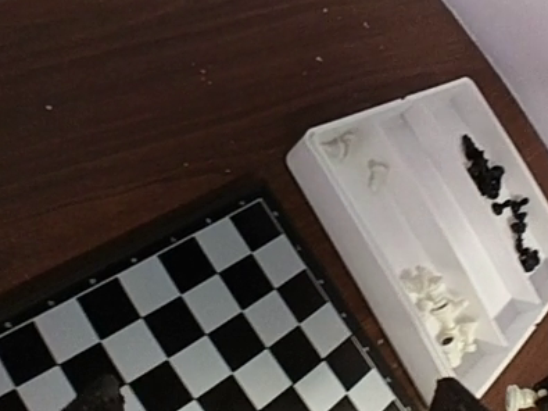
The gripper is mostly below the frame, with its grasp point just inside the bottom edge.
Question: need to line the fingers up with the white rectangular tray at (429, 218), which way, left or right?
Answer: Right.

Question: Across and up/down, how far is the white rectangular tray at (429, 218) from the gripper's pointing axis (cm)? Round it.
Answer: Right: 14 cm; down: 13 cm.

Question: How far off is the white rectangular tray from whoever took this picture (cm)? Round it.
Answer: 41 cm.

